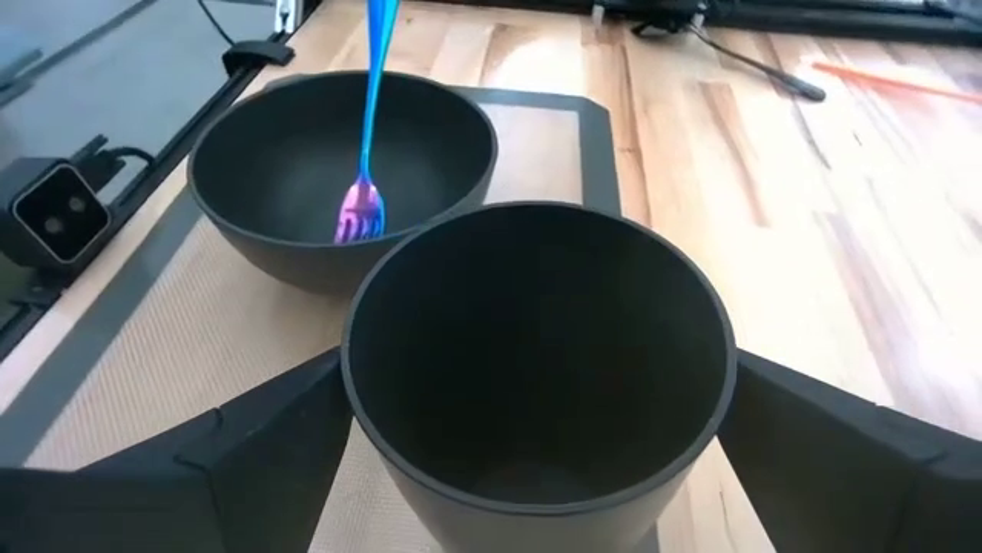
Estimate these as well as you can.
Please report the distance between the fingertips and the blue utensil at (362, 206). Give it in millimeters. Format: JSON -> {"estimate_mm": 177}
